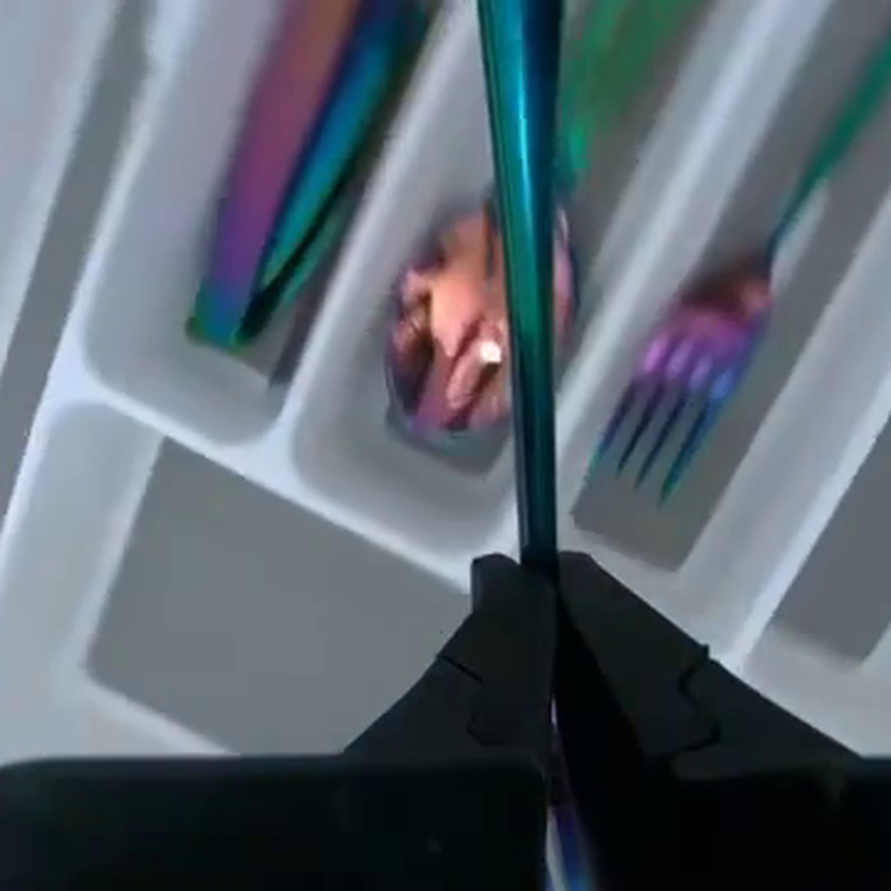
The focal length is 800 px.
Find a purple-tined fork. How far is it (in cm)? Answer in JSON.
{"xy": [699, 350], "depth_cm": 19.3}
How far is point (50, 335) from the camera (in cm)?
24.3
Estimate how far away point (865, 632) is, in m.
0.198
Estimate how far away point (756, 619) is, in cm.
18.0
